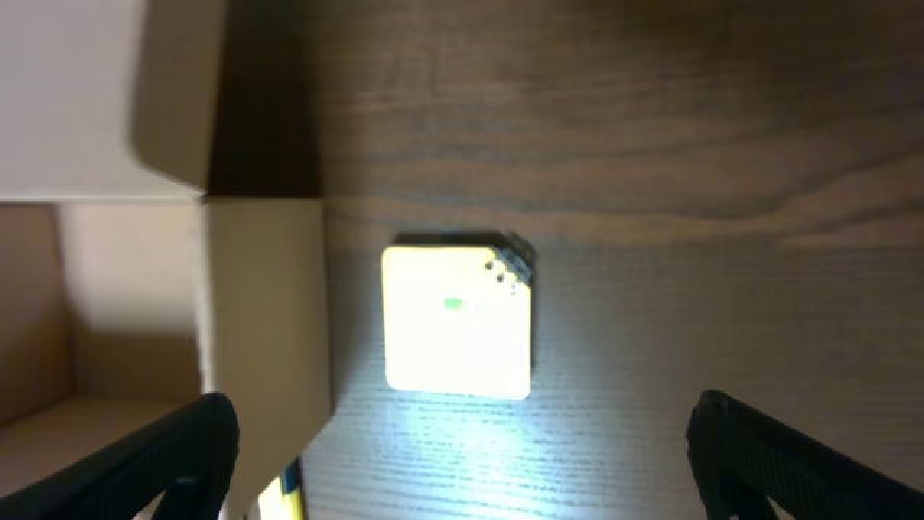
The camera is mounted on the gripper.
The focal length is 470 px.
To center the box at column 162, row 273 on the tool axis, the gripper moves 18.6 cm to the left and 5.9 cm down.
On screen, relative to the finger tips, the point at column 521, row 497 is lower.
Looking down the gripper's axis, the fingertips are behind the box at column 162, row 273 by 18.8 cm.
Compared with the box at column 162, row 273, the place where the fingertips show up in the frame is lower.
